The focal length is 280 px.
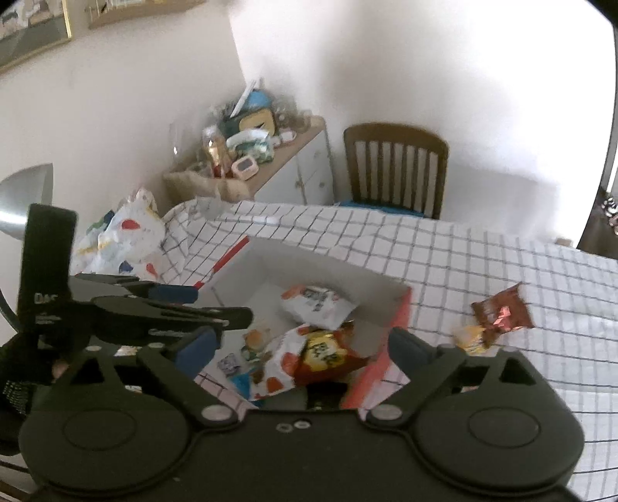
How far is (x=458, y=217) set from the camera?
114.5cm

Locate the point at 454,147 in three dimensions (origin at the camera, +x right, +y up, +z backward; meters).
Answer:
(0.595, 0.454, -0.950)

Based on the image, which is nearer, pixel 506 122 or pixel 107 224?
pixel 107 224

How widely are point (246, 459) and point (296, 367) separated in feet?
0.926

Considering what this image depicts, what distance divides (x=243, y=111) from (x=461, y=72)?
0.837 m

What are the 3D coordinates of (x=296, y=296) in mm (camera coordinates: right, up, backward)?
(-9, -50, -423)

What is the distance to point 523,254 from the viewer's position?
44.1 cm

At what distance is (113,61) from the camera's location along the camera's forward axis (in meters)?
0.543

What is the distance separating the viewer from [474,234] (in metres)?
0.507

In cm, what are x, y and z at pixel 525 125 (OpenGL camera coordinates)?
(83.0, 51.2, -73.8)

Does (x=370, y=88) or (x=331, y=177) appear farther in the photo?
(x=331, y=177)

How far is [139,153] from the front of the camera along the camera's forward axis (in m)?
0.740

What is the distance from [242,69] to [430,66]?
794mm

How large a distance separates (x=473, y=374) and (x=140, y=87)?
1.000 meters

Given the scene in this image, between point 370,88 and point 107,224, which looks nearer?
point 107,224

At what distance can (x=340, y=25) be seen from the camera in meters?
0.788

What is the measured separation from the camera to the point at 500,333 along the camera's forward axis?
33.1 centimetres

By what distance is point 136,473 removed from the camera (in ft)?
0.110

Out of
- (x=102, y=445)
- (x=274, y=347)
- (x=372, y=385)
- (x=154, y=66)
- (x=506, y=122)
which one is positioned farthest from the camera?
(x=506, y=122)

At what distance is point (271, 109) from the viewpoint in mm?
1017

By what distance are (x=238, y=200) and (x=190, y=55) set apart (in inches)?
25.03

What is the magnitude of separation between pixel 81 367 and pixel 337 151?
4.121 ft

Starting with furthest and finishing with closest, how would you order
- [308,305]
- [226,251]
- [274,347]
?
[226,251]
[308,305]
[274,347]
